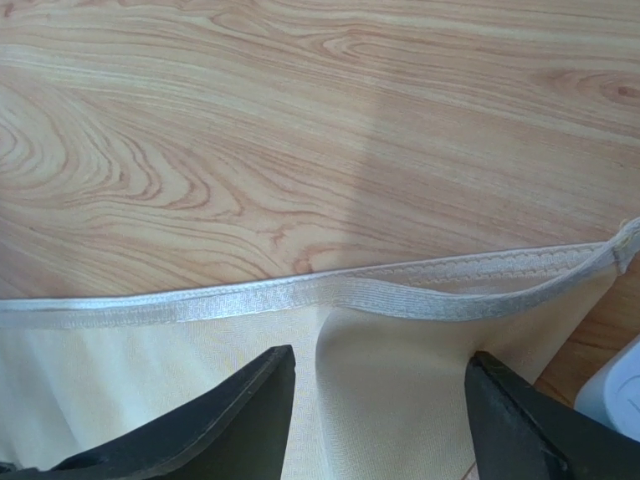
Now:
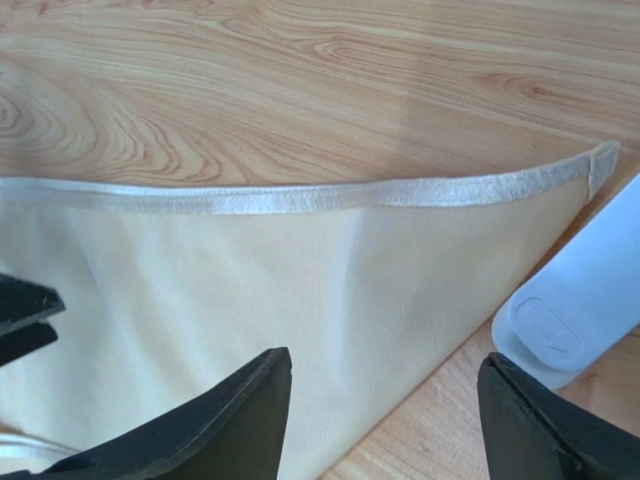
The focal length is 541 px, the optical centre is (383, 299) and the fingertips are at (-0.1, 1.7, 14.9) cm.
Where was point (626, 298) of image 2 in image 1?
out of view
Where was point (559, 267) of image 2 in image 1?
out of view
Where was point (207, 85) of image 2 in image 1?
[194, 94]
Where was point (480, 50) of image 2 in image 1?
[543, 41]
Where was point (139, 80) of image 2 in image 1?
[114, 90]
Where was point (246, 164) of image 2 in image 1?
[240, 188]
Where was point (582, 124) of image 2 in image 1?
out of view
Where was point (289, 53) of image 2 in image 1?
[293, 52]
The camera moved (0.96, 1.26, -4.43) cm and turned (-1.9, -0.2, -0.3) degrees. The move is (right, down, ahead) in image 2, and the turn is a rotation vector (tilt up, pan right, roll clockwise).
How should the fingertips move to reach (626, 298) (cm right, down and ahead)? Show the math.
Same point in image 1: out of view, so can't triangulate
Depth ≈ 14.3 cm
Right of the camera = (x − centre x) × depth / focal length = (626 − 383) × 14.3 / 541 = 6.4 cm
Down from the camera = (y − centre y) × depth / focal length = (298 − 299) × 14.3 / 541 = 0.0 cm
Offset = (right, down, depth) − fingertips = (6.4, 0.0, 14.3) − (-0.1, 1.7, 14.9) = (6.5, -1.7, -0.6) cm
Would the fingertips close on that exact spot? no
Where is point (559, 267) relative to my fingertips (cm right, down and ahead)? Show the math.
Same point in image 1: out of view, so can't triangulate
Depth ≈ 15.2 cm
Right of the camera = (x − centre x) × depth / focal length = (559 − 383) × 15.2 / 541 = 4.9 cm
Down from the camera = (y − centre y) × depth / focal length = (267 − 299) × 15.2 / 541 = -0.9 cm
Offset = (right, down, depth) − fingertips = (4.9, -0.9, 15.2) − (-0.1, 1.7, 14.9) = (5.0, -2.6, 0.3) cm
Would the fingertips close on that exact spot? no
